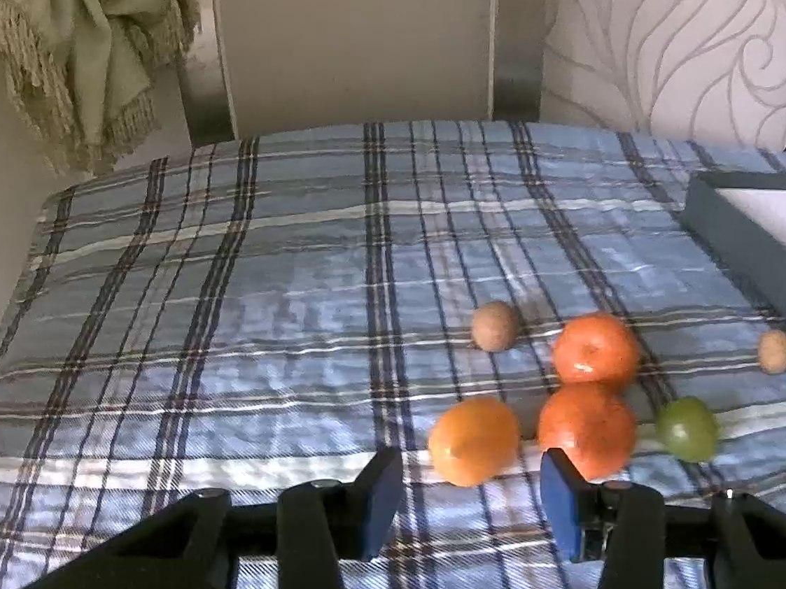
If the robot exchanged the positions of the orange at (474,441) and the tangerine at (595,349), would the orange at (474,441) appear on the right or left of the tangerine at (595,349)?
right
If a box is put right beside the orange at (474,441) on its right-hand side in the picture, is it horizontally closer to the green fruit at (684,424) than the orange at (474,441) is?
yes
